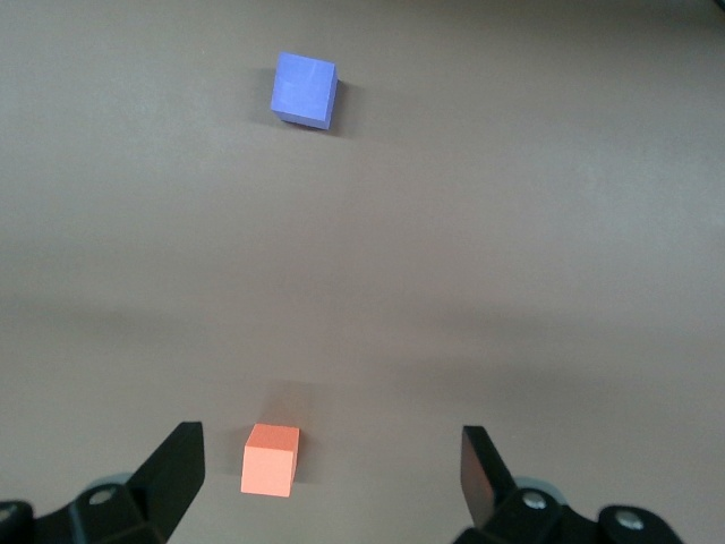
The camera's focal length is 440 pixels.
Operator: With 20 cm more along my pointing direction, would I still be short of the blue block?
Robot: yes
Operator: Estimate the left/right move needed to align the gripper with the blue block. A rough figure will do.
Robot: 5 cm to the left
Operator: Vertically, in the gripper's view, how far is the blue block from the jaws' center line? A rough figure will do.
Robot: 23 cm up
